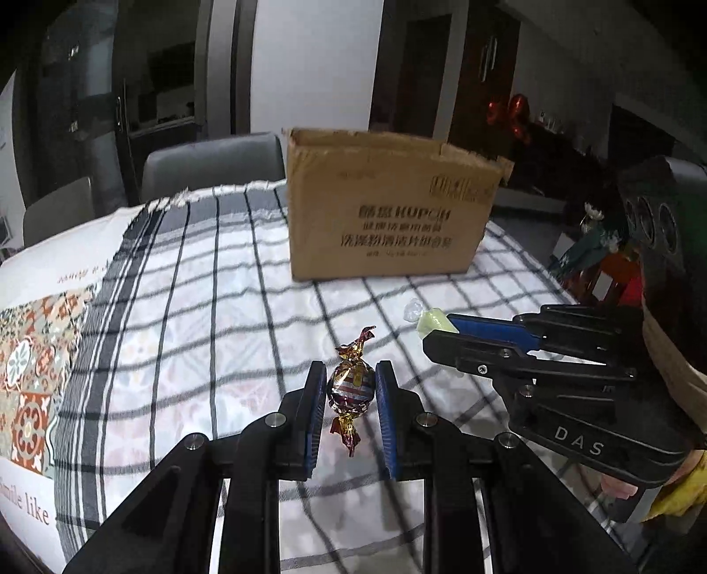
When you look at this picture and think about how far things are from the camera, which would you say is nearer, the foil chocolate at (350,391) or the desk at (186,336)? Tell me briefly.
The foil chocolate is closer to the camera.
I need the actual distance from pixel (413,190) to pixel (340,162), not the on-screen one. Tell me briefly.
78 millimetres
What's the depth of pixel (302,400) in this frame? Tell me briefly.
Around 89 millimetres.
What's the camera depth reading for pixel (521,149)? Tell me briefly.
Its depth is about 2076 millimetres.
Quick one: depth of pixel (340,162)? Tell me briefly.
About 218 millimetres from the camera.
